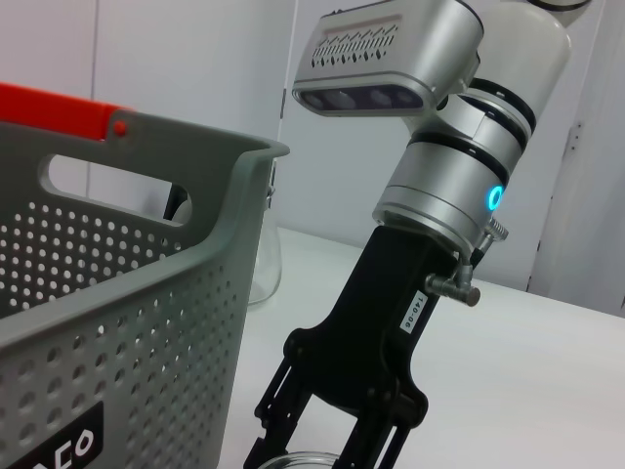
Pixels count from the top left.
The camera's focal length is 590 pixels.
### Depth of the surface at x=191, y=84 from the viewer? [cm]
68.7

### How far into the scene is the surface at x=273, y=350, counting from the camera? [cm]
51.8

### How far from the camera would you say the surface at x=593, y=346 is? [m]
0.644

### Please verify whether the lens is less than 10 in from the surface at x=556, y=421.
No.

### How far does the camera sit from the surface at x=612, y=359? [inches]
24.3

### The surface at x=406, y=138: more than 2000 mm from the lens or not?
No.

